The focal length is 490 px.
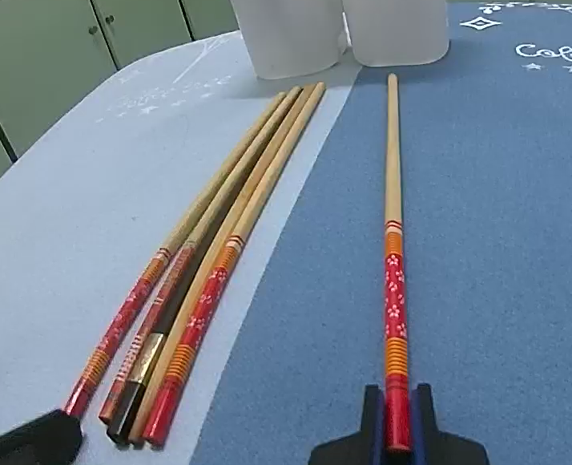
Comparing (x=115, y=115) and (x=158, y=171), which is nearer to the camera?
(x=158, y=171)

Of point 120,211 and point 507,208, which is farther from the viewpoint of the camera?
point 120,211

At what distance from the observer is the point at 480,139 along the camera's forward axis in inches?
8.32

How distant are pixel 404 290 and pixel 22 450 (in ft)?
0.431

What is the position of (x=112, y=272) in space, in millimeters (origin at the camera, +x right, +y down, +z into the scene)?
(-80, 16, 215)

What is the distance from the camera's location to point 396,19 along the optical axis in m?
0.286

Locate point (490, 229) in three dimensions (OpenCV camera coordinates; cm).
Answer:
(7.2, -0.2, 16.4)

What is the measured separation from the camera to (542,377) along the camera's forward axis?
115mm

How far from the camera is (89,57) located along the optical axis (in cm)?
152.5

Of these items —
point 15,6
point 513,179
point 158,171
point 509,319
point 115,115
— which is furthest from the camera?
point 15,6

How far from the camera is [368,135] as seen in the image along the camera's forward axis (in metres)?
0.239

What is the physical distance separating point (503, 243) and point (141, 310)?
0.138m

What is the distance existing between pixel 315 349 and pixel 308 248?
47 millimetres

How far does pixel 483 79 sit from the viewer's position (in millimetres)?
260

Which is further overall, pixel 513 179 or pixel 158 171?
pixel 158 171

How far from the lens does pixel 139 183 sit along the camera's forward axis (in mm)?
274

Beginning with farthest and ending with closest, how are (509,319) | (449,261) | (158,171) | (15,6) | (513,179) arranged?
(15,6) → (158,171) → (513,179) → (449,261) → (509,319)

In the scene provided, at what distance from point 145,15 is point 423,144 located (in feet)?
5.853

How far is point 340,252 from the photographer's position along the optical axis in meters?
0.177

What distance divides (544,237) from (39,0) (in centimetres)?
165.8

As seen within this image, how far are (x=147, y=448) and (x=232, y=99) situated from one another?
0.252 metres

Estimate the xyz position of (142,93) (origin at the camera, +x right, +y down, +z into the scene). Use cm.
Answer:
(-13.3, -12.5, 41.9)

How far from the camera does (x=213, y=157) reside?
0.270 metres
